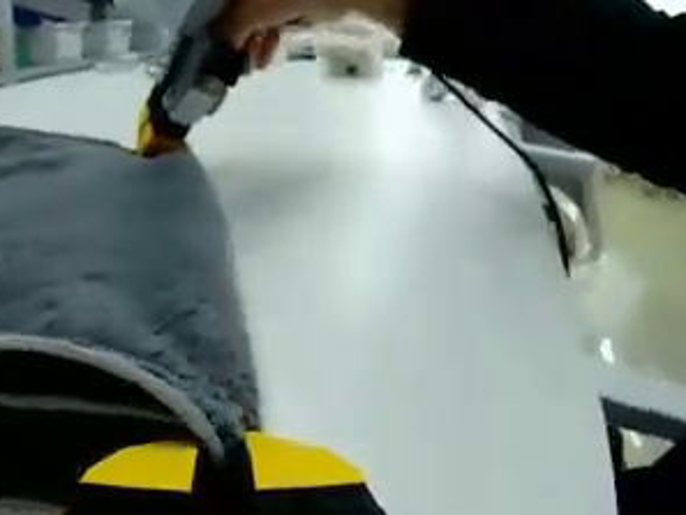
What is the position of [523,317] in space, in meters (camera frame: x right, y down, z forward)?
(0.083, 0.028, 0.213)

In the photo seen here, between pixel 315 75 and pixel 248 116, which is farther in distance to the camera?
pixel 315 75

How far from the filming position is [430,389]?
167 millimetres

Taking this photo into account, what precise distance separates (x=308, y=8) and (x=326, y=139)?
0.710ft

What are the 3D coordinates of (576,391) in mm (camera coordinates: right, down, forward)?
(91, 51, 168)

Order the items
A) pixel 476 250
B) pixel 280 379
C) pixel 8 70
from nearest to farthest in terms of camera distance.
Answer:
pixel 280 379 < pixel 476 250 < pixel 8 70

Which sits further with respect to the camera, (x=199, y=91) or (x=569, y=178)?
(x=569, y=178)

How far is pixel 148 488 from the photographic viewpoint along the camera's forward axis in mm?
80

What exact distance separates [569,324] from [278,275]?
0.459 feet

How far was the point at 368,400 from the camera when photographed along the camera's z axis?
160 mm

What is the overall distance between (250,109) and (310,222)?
394 mm

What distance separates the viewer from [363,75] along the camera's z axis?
1.093 metres

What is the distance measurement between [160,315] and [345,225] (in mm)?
160

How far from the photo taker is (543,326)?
207 mm

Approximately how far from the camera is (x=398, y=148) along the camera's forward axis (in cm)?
47.0

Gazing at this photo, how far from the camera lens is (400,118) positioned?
2.048 feet

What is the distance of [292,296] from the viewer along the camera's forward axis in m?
0.214

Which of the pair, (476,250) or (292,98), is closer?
(476,250)

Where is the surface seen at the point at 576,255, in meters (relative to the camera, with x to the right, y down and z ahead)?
(0.507, 0.004, 0.972)

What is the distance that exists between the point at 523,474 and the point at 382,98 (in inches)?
28.60

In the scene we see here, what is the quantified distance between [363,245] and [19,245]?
172 millimetres

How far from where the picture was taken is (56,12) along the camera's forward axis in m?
2.853

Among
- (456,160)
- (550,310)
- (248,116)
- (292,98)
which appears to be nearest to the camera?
(550,310)
